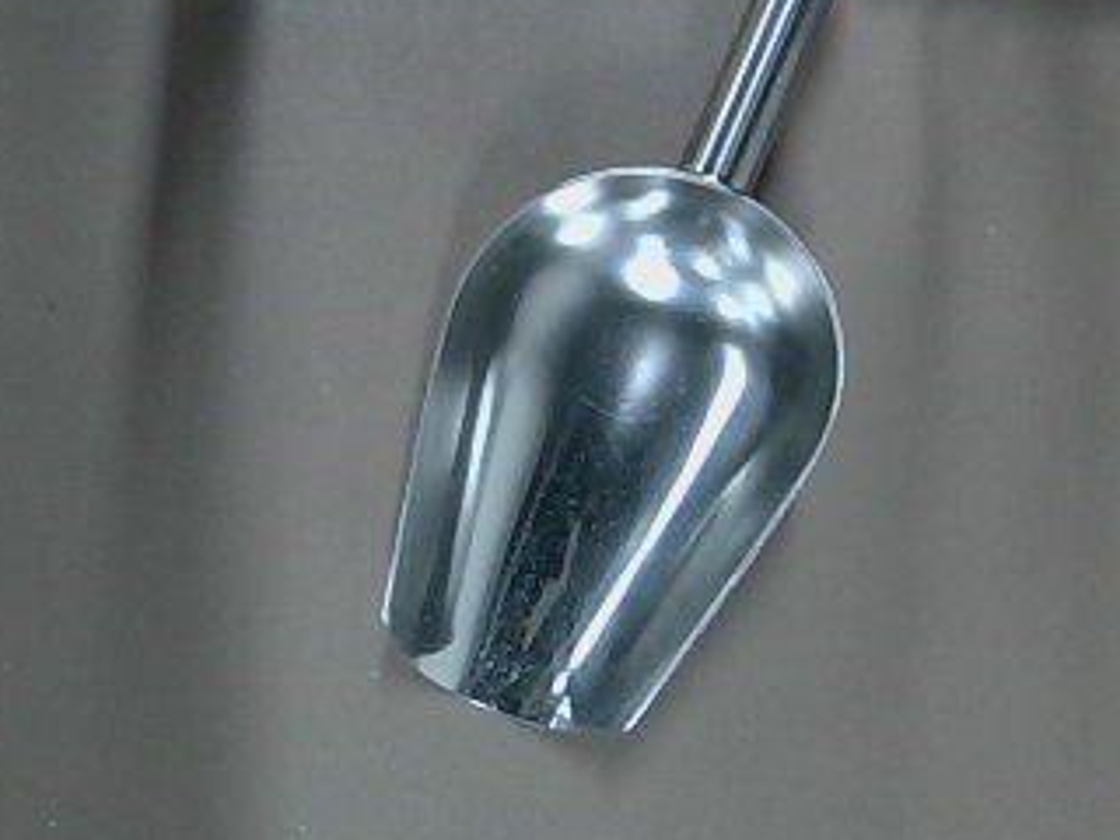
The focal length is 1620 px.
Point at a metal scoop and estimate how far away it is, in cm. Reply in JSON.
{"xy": [617, 442], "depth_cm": 40.2}
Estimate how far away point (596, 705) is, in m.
0.415
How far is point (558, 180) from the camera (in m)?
0.437
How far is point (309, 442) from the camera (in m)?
0.436
